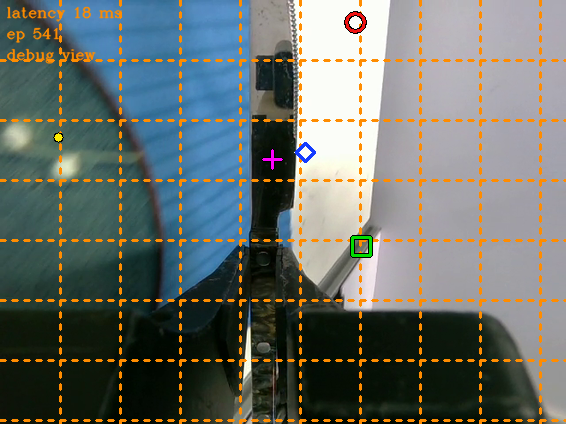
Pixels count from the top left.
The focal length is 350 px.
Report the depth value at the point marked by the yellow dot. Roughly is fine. 5 in
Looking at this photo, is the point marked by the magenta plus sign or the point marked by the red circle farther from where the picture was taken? the point marked by the red circle
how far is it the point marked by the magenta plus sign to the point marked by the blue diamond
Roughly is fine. 8 in
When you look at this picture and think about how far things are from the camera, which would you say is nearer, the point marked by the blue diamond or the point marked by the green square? the point marked by the blue diamond
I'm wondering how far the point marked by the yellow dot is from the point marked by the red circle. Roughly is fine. 13 in
